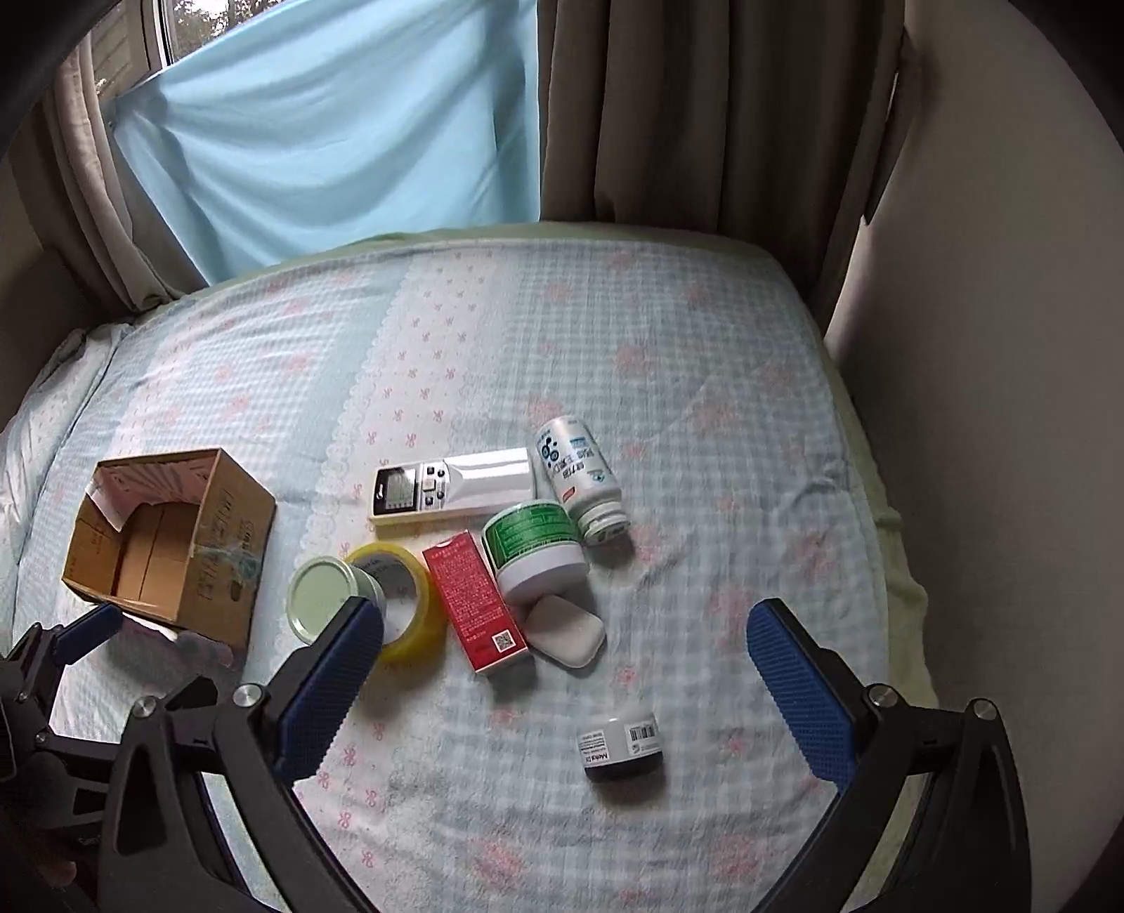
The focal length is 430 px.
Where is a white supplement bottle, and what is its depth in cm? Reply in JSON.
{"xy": [579, 473], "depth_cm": 33.1}
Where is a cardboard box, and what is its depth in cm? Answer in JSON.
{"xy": [478, 613], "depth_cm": 28.9}
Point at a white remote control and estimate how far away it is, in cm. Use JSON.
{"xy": [474, 483], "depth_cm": 36.8}
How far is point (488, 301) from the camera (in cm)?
50.5
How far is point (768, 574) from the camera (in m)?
0.32
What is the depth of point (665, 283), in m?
0.50
